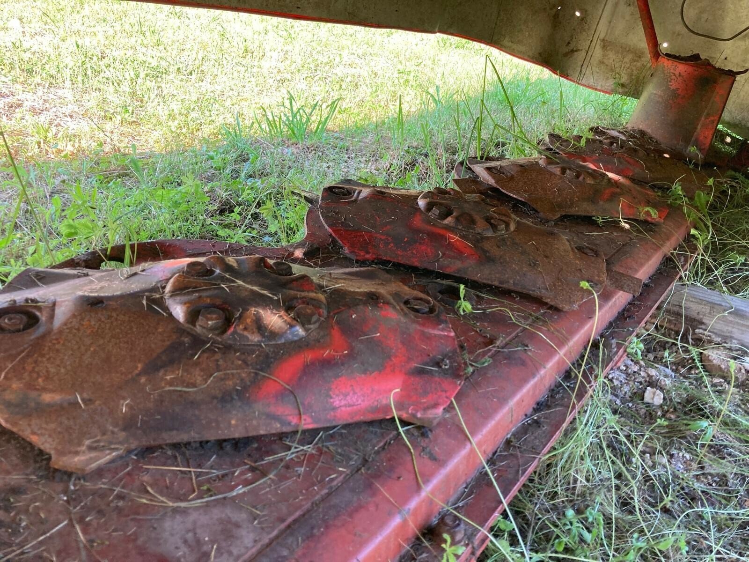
The rusty steel plate @ (458, 239) — depth?
=> 0.868 meters.
